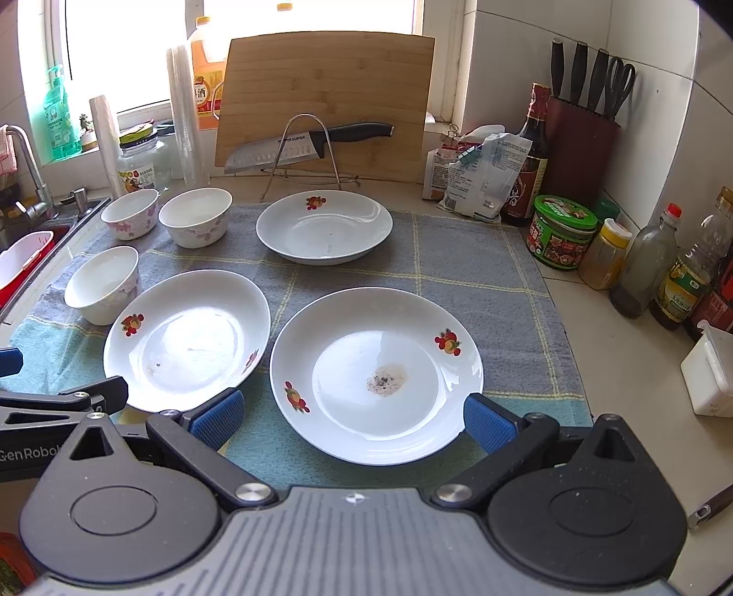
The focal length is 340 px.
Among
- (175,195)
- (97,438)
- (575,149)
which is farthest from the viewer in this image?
(175,195)

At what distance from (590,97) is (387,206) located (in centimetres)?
42.2

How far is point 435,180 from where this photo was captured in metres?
0.536

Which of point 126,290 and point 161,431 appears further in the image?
point 126,290

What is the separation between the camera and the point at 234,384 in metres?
0.271

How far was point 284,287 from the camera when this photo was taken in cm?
39.2

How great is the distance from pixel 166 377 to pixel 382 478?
22.1 centimetres

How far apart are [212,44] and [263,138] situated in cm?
25.5

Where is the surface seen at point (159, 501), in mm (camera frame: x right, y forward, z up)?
(-35, 46, -33)

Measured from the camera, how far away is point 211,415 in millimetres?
105

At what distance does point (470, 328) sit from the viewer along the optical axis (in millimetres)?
353

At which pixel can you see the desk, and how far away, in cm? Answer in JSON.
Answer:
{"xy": [628, 367], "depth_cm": 31.4}

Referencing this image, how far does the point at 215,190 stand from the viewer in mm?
462

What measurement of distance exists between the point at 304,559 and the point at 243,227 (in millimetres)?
501

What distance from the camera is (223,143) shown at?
51.7 cm

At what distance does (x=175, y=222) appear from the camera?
0.441 metres

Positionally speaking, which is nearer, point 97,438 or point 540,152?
point 97,438

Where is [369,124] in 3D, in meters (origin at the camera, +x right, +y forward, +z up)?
(0.021, 0.449, 0.280)
